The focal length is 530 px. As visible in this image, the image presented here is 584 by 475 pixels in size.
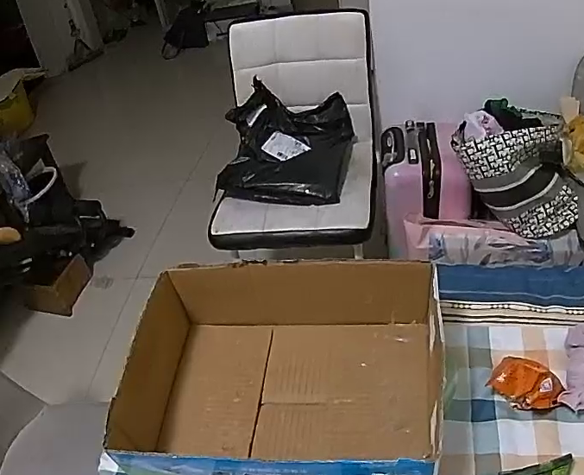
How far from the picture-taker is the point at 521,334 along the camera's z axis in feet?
1.95

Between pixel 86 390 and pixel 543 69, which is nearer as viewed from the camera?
pixel 543 69

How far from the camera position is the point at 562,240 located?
1.20 m

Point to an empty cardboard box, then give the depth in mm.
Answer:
(291, 384), 597 mm

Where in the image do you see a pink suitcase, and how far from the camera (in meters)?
[429,168], 1.295 meters

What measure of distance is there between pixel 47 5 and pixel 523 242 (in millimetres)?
4202

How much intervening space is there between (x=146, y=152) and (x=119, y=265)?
0.84 meters

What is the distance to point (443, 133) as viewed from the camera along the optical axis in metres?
1.39

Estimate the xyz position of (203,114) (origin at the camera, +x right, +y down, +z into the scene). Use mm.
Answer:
(-496, -687, 2849)

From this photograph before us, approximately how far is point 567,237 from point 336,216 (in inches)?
22.64

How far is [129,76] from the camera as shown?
11.718 feet

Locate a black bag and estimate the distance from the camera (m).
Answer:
(291, 151), 1.419 m

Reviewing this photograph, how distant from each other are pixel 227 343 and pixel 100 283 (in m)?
1.44

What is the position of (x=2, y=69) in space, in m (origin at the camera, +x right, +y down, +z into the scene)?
(-2.507, -1.584, 3.940)

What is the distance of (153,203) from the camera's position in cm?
227.3

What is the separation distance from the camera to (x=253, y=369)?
0.62m

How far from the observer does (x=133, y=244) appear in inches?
81.81

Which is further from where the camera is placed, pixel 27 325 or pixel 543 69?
pixel 27 325

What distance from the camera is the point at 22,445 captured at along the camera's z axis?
0.96m

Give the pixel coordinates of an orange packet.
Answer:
(525, 382)
